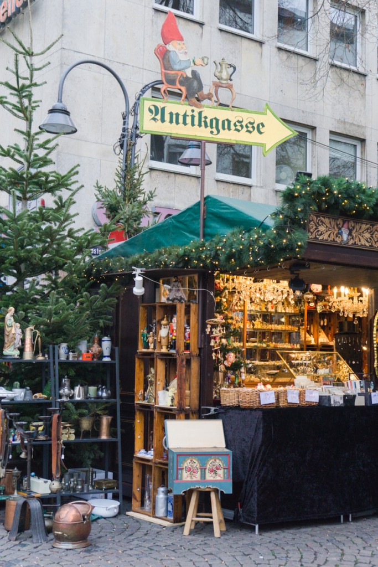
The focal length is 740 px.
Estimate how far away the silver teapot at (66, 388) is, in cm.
840.6
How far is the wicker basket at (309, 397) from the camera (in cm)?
832.8
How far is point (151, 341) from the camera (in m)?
8.83
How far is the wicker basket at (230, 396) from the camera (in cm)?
810.9
